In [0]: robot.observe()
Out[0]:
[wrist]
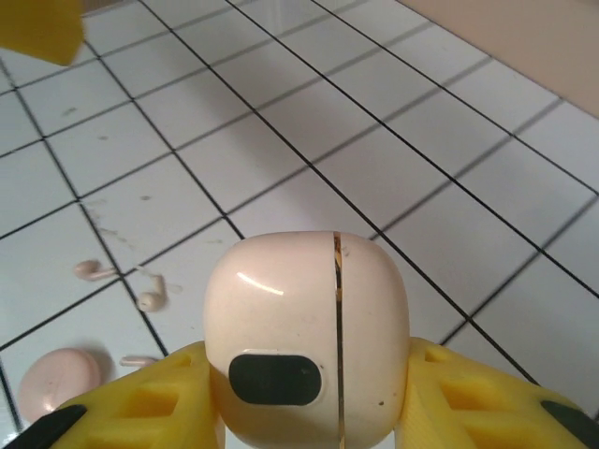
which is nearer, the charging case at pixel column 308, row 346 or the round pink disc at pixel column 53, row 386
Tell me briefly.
The nearer one is the charging case.

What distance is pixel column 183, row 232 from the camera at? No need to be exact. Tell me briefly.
Roughly 328mm.

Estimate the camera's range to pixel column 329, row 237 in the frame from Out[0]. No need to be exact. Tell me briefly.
I'd say 77mm.

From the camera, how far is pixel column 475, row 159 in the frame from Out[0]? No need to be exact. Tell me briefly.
377mm, roughly.

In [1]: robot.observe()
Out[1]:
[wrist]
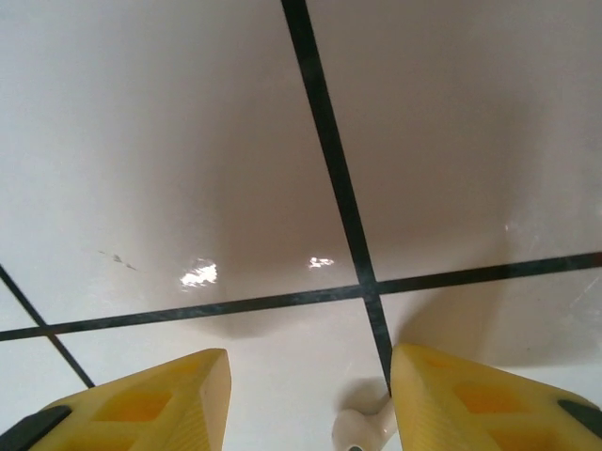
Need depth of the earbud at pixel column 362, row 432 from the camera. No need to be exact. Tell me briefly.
It's about 100mm away.

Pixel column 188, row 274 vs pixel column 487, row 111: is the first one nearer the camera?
no

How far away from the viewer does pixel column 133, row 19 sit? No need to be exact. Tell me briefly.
Approximately 65mm.

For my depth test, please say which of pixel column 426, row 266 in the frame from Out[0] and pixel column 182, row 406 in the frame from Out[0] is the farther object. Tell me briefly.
Pixel column 426, row 266 in the frame from Out[0] sits farther back.

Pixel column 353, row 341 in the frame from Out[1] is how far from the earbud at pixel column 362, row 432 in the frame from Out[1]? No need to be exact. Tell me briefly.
They're about 27mm apart.

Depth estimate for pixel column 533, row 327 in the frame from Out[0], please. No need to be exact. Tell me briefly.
286mm, roughly.

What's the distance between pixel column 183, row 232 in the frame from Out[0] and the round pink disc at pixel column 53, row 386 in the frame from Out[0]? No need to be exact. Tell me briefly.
Roughly 147mm.

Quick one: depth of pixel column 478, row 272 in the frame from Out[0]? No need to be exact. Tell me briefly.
The depth is 310mm.

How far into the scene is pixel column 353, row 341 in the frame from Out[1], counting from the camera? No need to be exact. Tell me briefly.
Looks like 95mm.

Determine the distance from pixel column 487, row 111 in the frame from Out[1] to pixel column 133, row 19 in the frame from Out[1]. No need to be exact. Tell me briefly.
64mm or so.

